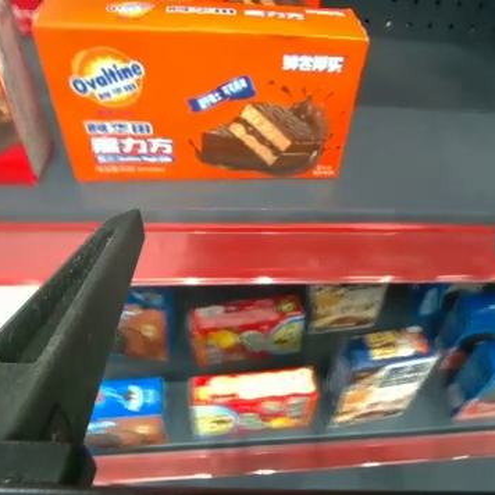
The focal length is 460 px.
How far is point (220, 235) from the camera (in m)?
0.272
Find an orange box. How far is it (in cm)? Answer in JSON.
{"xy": [205, 89], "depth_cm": 24.8}
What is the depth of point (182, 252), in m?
0.273
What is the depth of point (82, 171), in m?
0.275
